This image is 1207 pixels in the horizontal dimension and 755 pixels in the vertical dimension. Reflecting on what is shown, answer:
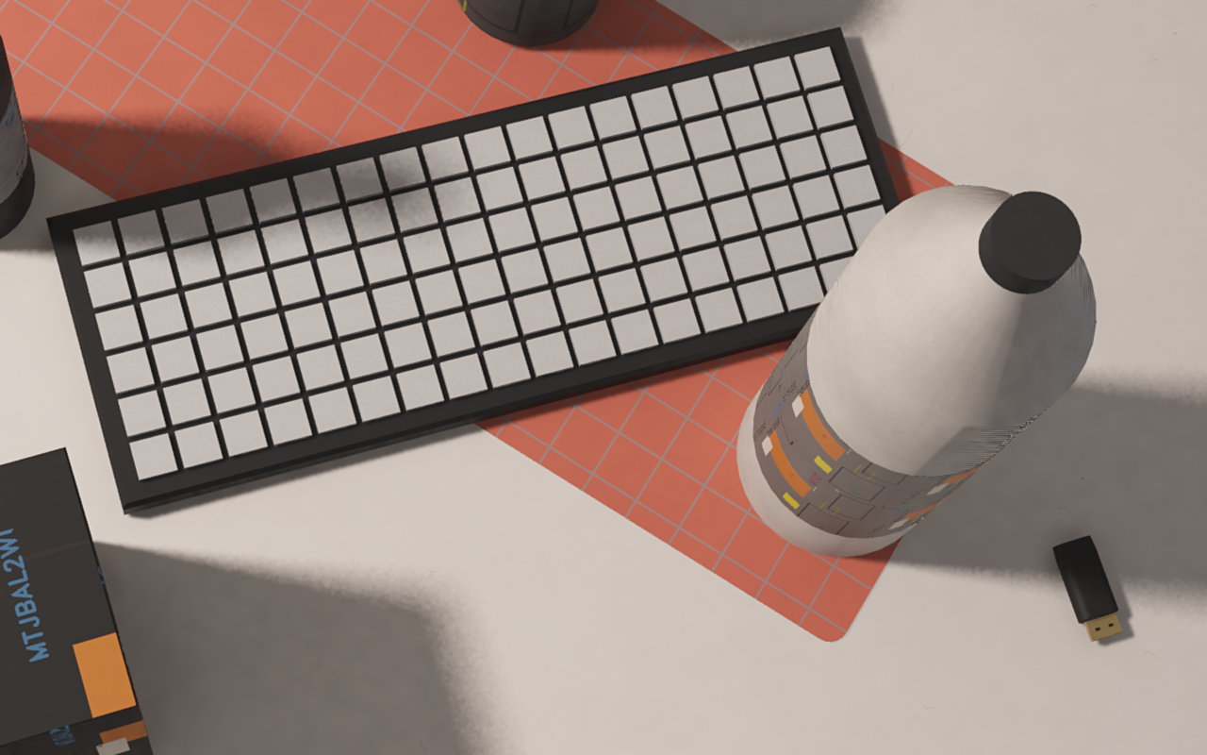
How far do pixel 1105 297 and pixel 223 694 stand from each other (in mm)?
423

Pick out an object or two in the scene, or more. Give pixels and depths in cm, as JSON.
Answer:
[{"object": "plug", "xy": [1088, 587], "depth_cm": 115.7}]

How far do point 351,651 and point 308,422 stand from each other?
0.097m

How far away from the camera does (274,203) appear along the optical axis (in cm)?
114.9

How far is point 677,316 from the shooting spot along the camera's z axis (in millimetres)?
1158

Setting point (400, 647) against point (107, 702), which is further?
point (400, 647)

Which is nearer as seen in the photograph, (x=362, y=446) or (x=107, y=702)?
(x=107, y=702)

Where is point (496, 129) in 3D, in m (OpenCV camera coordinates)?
(-0.046, -0.107, 1.170)

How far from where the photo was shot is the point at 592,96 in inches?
46.55

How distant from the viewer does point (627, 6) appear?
121.1 centimetres

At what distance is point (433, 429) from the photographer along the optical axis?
3.740ft

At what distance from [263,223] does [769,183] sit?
21.9 cm

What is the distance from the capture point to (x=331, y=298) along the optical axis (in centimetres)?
114.5

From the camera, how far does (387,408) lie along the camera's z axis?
1.132 m

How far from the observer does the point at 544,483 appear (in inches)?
45.28

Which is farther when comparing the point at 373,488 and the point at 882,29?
the point at 882,29

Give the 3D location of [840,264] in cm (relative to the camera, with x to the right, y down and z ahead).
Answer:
(10.3, -4.9, 117.3)

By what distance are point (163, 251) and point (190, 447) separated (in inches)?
3.40
